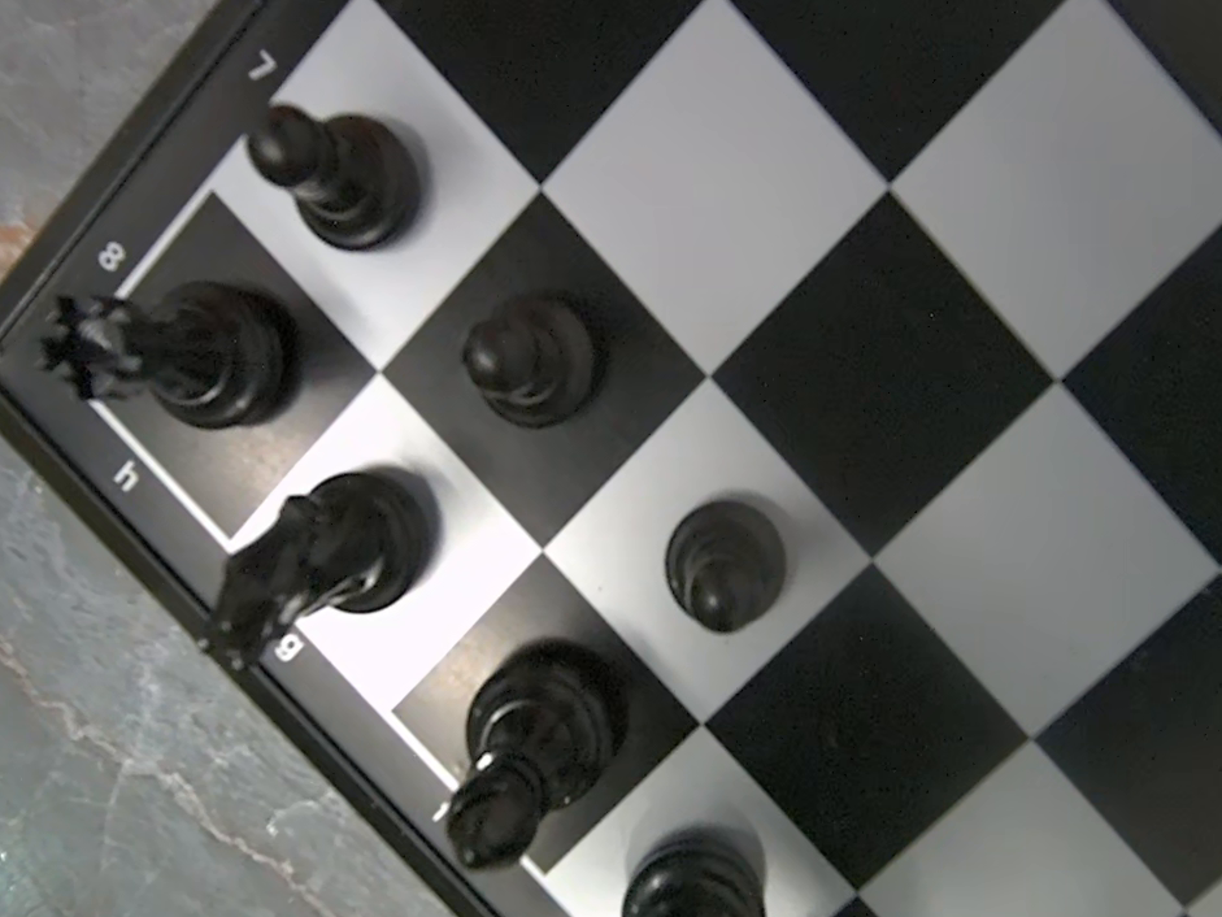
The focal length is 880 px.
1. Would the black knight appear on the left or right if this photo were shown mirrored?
right
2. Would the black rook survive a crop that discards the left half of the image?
no
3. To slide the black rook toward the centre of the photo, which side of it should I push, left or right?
left
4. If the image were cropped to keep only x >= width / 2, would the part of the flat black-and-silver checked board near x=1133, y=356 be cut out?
no
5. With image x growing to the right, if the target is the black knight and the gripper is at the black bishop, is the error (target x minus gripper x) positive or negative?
negative
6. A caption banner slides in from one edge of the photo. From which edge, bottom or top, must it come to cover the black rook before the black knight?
top
